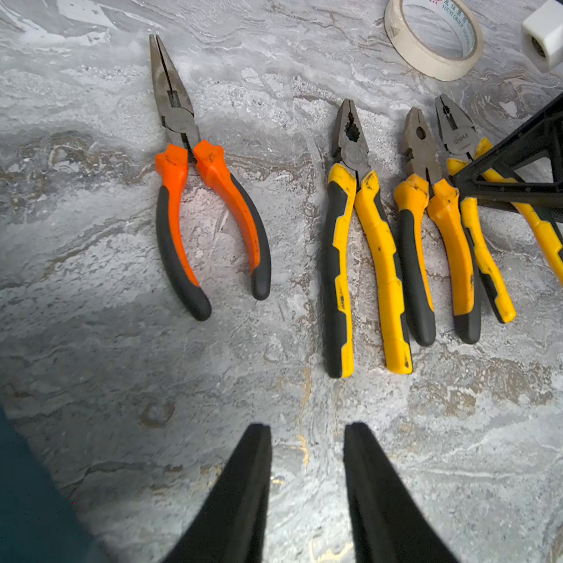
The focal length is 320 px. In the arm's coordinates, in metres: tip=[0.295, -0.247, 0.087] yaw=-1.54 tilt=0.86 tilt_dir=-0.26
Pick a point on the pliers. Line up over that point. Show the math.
Pliers: pixel (185, 151)
Where the gripper would land: (262, 419)
Offset right in the picture ≈ -0.052 m
Offset up in the picture ≈ 0.130 m
Picture right, in the arm's axes = (cos(yaw), sin(yaw)) = (cos(-1.54), sin(-1.54)) = (0.031, -1.000)
Picture up, in the arm's axes = (-sin(yaw), cos(yaw)) = (1.000, 0.031)
Move = offset right * picture right + offset up * picture up = -0.052 * (0.031, -1.000) + 0.130 * (1.000, 0.031) = (0.128, 0.056) m
Goal = tip + move = (0.295, -0.247) + (0.128, 0.056) = (0.423, -0.191) m
Distance to move = sqrt(0.128^2 + 0.056^2) = 0.140 m
Lined up before moving (within 0.02 m)? 0.140 >= 0.02, so no
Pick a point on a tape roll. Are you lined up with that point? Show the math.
Tape roll: pixel (447, 69)
Where the gripper would land: (262, 419)
Offset right in the picture ≈ 0.148 m
Offset up in the picture ≈ 0.257 m
Picture right, in the arm's axes = (cos(yaw), sin(yaw)) = (cos(-1.54), sin(-1.54)) = (0.031, -1.000)
Picture up, in the arm's axes = (-sin(yaw), cos(yaw)) = (1.000, 0.031)
Move = offset right * picture right + offset up * picture up = 0.148 * (0.031, -1.000) + 0.257 * (1.000, 0.031) = (0.262, -0.140) m
Goal = tip + move = (0.295, -0.247) + (0.262, -0.140) = (0.557, -0.387) m
Distance to move = sqrt(0.262^2 + (-0.140)^2) = 0.297 m
Lined up (within 0.02 m)? 0.297 >= 0.02, so no
